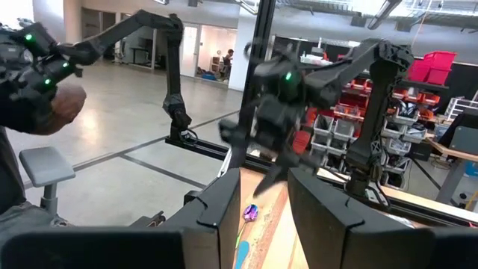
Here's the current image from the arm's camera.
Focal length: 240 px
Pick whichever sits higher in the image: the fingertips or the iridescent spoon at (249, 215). The fingertips.
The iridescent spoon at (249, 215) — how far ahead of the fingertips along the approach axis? 335 millimeters.
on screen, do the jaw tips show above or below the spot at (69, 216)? Above.
